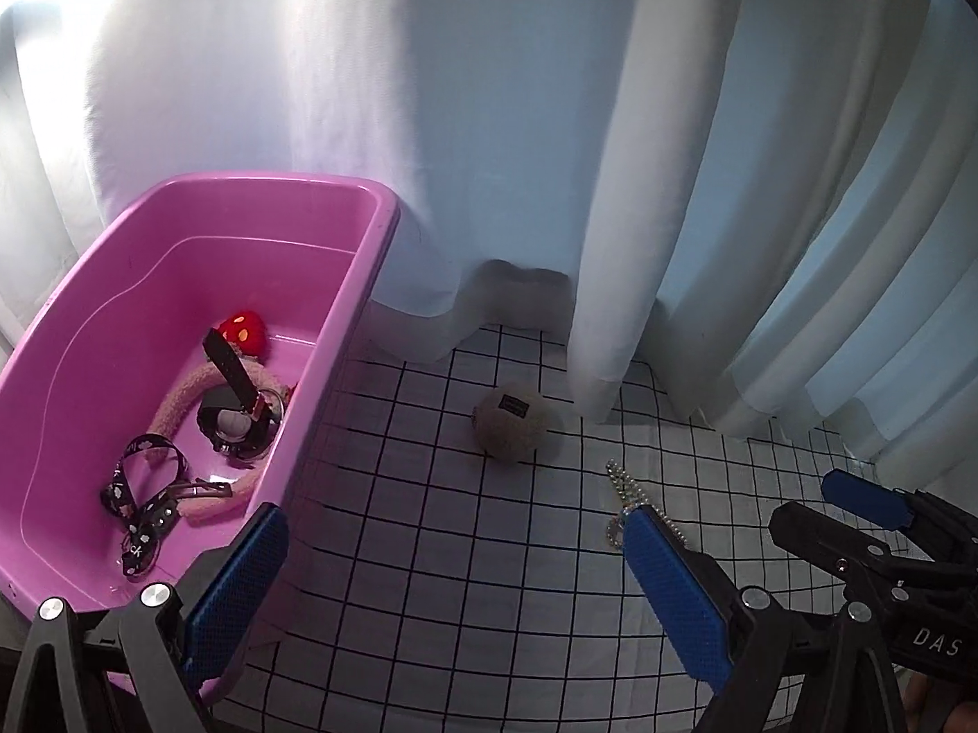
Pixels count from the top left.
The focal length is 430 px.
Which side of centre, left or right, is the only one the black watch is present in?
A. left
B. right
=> A
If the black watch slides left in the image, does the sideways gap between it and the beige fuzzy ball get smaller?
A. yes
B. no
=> B
